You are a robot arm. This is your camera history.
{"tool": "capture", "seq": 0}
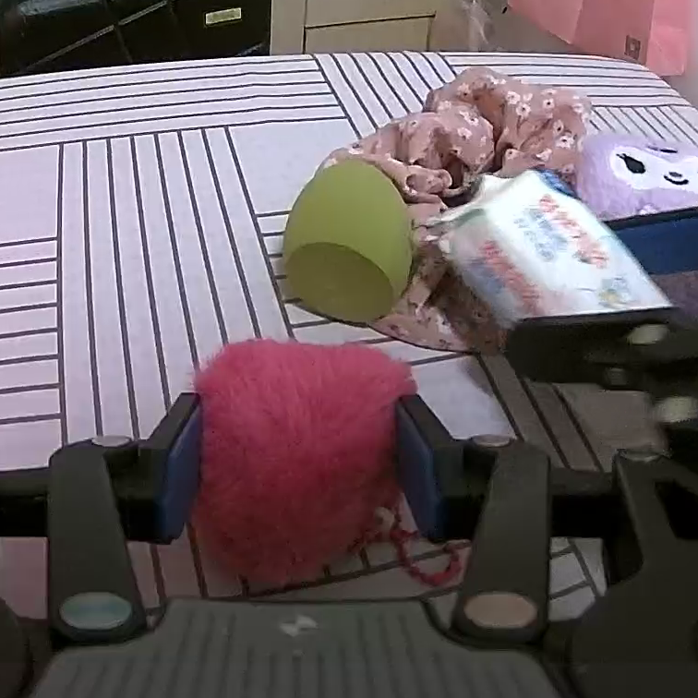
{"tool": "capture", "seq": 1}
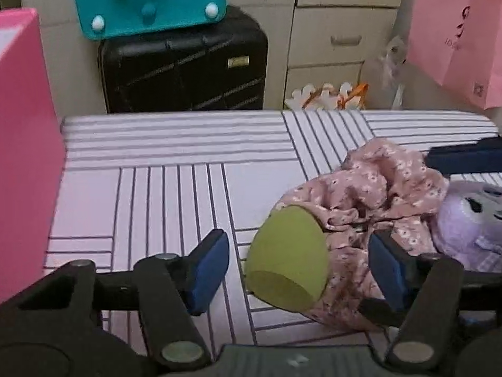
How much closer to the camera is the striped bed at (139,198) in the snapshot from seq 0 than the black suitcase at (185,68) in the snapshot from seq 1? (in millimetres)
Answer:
482 mm
